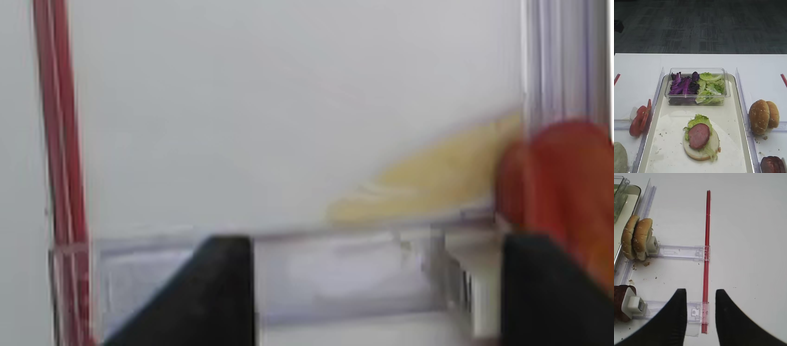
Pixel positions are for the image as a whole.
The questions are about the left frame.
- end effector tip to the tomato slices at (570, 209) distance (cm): 17.5
